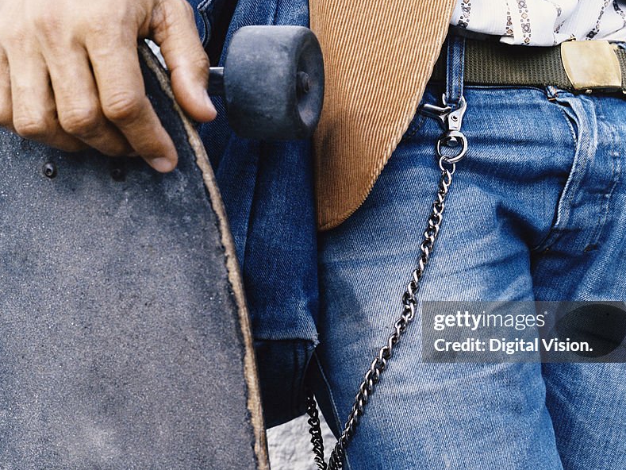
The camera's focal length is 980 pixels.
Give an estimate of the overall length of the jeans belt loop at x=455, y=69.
about 54 mm
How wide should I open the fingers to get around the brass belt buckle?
about 47 mm
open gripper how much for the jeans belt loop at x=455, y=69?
about 13 mm
